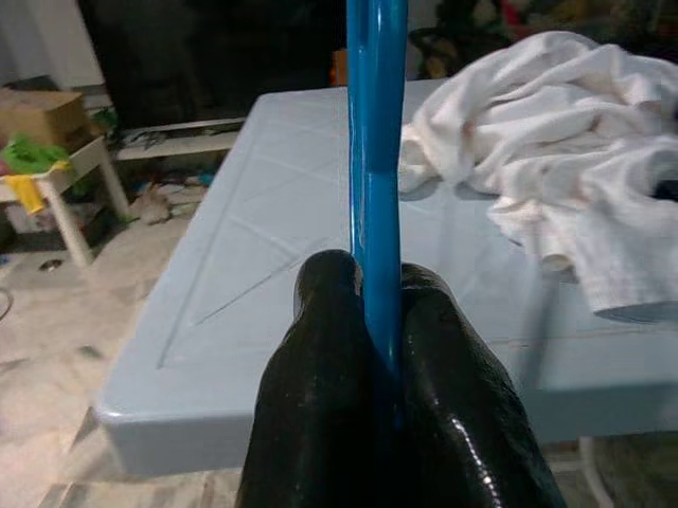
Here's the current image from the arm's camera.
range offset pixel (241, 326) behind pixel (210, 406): 0.05 metres.
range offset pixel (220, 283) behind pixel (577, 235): 0.04 metres.
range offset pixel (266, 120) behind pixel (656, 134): 0.39 metres.
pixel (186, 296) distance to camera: 0.27 metres.
